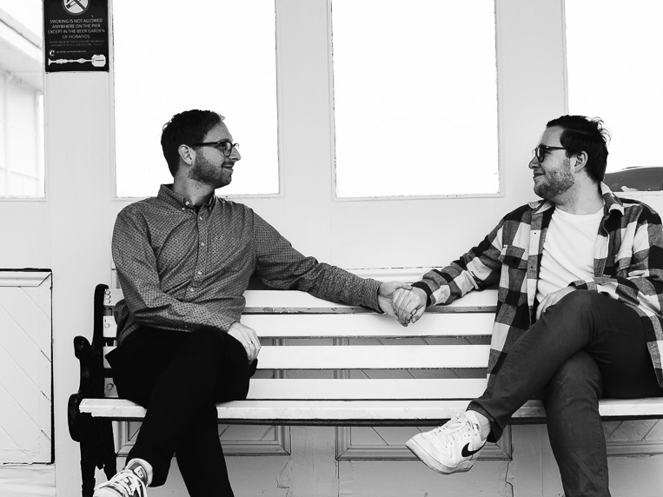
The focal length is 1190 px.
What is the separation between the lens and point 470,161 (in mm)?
4839

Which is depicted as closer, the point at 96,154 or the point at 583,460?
the point at 583,460

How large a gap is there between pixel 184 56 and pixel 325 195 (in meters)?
0.82

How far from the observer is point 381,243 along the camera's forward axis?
4814 mm

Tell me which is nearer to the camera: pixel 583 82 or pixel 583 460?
pixel 583 460

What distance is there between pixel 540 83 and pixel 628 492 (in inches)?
66.4

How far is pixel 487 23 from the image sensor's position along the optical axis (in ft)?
16.0

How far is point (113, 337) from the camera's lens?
451 cm

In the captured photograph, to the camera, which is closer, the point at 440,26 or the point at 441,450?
the point at 441,450

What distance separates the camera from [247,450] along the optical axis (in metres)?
4.79

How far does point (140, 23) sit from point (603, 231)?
6.86 ft

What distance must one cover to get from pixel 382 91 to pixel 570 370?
60.8 inches

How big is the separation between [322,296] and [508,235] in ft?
2.44

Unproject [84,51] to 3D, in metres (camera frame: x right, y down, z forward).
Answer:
(-1.00, -0.80, 4.90)

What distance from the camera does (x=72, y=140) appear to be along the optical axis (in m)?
4.89

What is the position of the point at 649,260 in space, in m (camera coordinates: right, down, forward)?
(1.13, 0.04, 4.17)

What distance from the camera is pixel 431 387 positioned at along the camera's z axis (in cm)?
437

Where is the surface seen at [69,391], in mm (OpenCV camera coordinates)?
(-1059, 580, 4833)

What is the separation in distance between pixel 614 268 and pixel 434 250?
0.84 m

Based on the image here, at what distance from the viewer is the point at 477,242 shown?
15.6 ft

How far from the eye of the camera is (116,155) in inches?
193
